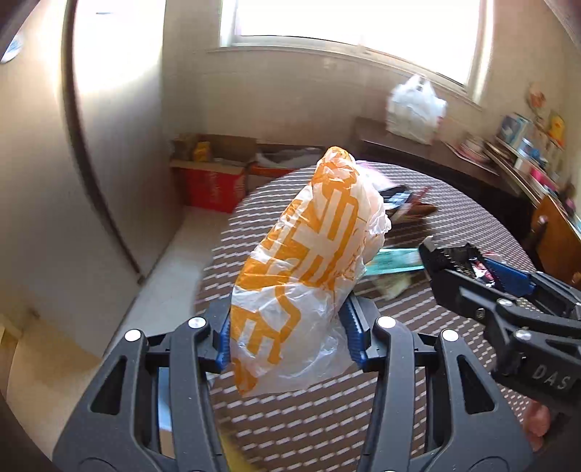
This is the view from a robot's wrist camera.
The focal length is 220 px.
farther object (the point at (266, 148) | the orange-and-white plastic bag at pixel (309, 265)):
point at (266, 148)
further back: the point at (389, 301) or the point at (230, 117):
point at (230, 117)
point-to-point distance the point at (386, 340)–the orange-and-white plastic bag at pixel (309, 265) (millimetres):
46
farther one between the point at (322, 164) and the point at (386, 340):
point at (322, 164)
